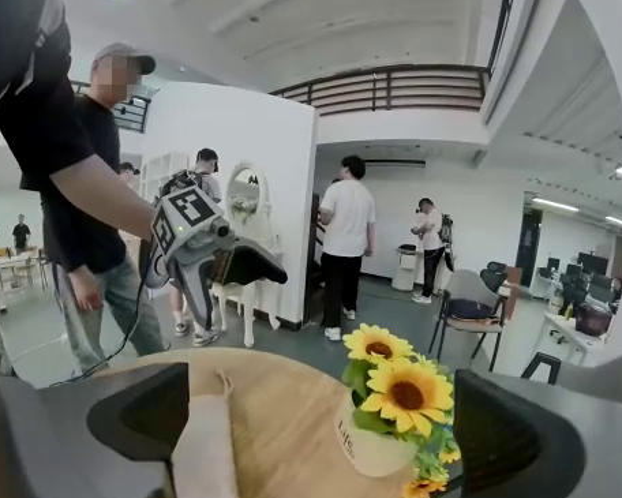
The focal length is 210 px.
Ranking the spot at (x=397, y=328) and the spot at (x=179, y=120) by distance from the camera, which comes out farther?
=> spot at (x=179, y=120)
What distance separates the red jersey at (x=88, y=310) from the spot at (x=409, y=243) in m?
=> No red jersey in view
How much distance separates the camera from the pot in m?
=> 0.17
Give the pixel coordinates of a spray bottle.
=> Not visible
